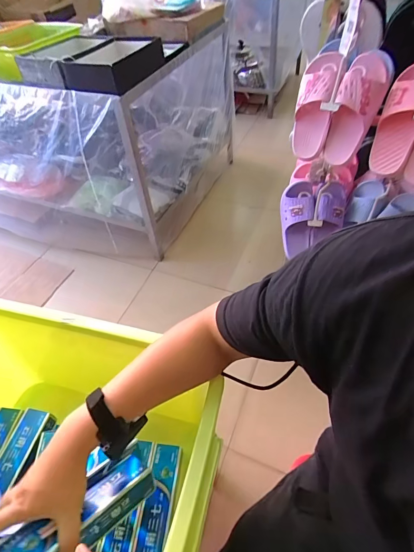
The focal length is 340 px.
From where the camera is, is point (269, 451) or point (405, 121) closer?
point (405, 121)

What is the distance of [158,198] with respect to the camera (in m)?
1.552

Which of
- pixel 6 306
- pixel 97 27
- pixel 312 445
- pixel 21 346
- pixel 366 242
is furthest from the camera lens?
pixel 97 27

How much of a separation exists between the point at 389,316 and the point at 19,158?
1.966 meters

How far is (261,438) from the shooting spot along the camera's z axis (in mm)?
1066

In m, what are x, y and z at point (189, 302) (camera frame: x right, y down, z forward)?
(-0.081, 0.119, 1.531)

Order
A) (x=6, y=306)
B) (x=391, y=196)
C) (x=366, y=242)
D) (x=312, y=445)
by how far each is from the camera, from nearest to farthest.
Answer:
(x=366, y=242) < (x=6, y=306) < (x=391, y=196) < (x=312, y=445)

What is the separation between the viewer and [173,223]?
169.1 cm

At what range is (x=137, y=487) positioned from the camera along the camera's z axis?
1.528ft

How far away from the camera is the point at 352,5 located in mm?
611

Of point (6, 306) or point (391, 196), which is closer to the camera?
point (6, 306)

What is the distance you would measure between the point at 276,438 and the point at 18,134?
7.400 feet

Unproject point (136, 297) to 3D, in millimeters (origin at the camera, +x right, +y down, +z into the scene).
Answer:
(-309, 95, 1490)

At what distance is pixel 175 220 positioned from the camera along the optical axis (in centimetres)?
169.5

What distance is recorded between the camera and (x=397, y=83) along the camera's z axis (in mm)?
716

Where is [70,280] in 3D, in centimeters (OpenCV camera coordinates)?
(-66.9, 2.2, 165.7)

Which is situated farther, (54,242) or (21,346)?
(54,242)

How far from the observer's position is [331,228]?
3.264ft

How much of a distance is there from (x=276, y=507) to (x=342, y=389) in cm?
31.0

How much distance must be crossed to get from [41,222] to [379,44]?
1589 mm

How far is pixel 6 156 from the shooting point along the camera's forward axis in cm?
176.1

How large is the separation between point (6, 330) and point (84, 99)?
0.876 metres

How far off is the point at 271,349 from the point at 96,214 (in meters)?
1.433
